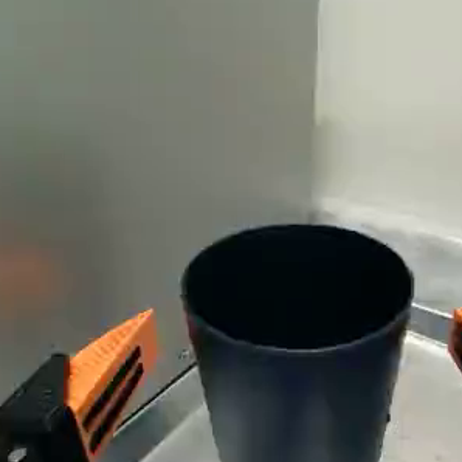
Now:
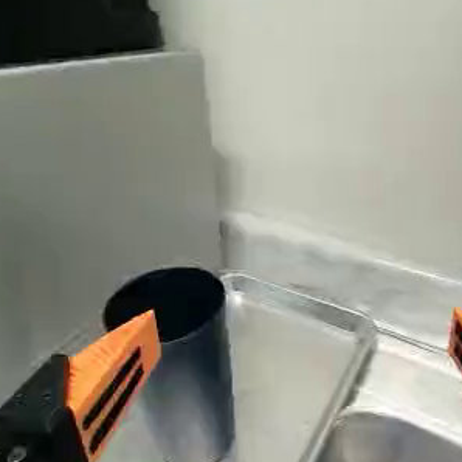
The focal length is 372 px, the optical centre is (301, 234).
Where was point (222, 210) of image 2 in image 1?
[312, 196]
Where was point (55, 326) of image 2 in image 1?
[82, 314]
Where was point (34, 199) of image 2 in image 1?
[70, 79]
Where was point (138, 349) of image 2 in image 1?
on the gripper
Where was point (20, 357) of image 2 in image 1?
[20, 362]
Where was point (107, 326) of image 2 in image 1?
[181, 307]
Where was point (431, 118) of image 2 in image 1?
out of view
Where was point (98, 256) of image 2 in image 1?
[159, 210]
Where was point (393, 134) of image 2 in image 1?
out of view
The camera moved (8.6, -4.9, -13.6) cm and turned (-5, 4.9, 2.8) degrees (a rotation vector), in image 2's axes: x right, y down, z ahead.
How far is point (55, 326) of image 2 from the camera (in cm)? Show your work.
Match in image 1: (82, 314)
Lens distortion: small
Corrected for the turn = (82, 314) rotated by (5, -4.9, -2.8) degrees = (45, 296)
Parallax in y = 296 - 326 = -30 px
Pixels from centre = 296 - 234 = 62 px
Depth = (focal length * move down - pixels from centre * move ahead) / parallax = (372 * (-4.9) - 62 * (-13.6)) / (-30) = (-1822.8 - (-843.2)) / (-30) = -979.6 / (-30) = 32.7 cm
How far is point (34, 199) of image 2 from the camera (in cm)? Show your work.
Match in image 1: (70, 79)
Lens distortion: small
Corrected for the turn = (70, 79) rotated by (5, -4.9, -2.8) degrees = (3, 42)
Parallax in y = 42 - 199 = -157 px
Pixels from centre = 42 - 234 = -192 px
Depth = (focal length * move down - pixels from centre * move ahead) / parallax = (372 * (-4.9) - (-192) * (-13.6)) / (-157) = (-1822.8 - 2611.2) / (-157) = -4434 / (-157) = 28.2 cm
